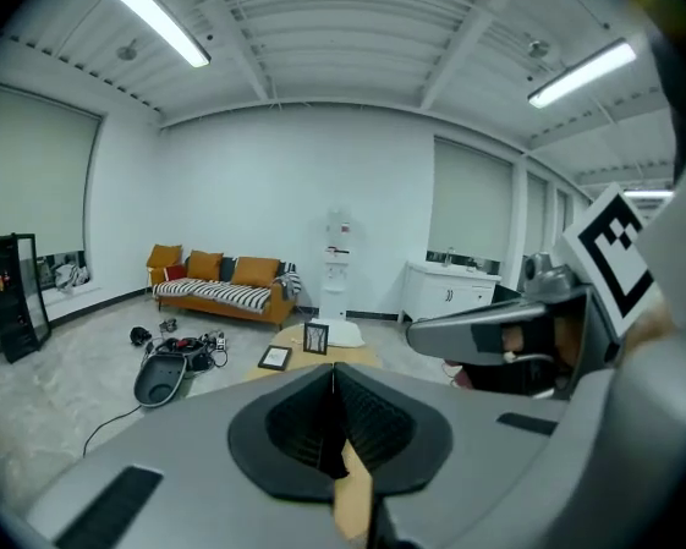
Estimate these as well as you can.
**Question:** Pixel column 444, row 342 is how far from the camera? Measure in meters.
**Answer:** 0.11 metres.

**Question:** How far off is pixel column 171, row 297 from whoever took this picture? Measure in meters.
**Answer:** 1.53 metres.

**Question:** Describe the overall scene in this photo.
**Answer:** A wide-angle view from a gripper shows a bright room with white walls, a pale floor and strip lights on a white ceiling. A sofa with cushions stands against the back wall, near a tall white stand and a white cabinet. A low wooden table with two framed items is in the middle, and some dark equipment and cables lie on the floor to the left.

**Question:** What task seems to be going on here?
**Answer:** A gripper seems to be held over or near a low table with framed items, but it isn't clear what it is about to do.

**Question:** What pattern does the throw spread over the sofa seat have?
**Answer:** Black and white stripes

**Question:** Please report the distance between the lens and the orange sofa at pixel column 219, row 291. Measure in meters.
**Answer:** 1.59 metres.

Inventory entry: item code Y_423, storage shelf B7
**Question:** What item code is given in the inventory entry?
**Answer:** The item code is Y_423.

